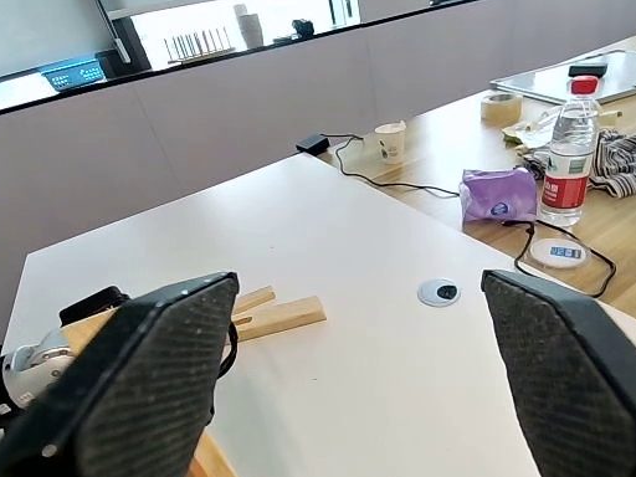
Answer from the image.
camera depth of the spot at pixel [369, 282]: 56 cm
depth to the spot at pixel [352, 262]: 61 cm
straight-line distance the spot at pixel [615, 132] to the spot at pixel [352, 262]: 63 cm
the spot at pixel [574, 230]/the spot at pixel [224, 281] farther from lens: the spot at pixel [574, 230]
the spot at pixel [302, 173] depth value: 99 cm
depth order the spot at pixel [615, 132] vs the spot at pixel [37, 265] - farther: the spot at pixel [37, 265]
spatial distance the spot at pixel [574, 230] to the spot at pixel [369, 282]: 34 cm
